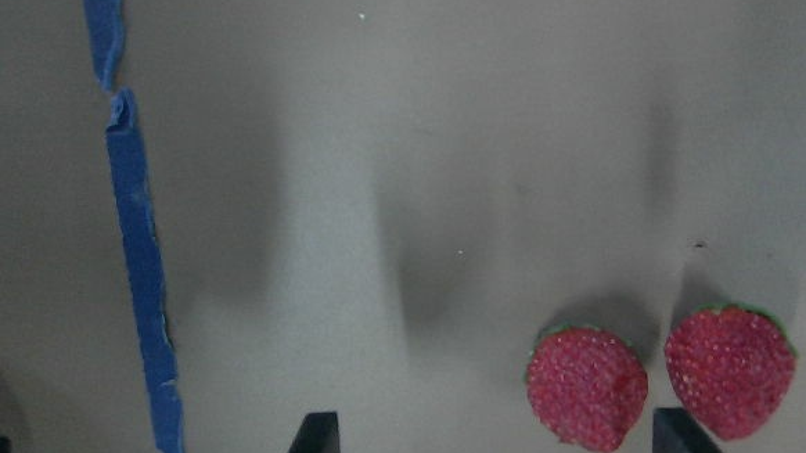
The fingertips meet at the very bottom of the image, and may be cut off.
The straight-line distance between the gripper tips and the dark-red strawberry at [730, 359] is 6 centimeters.
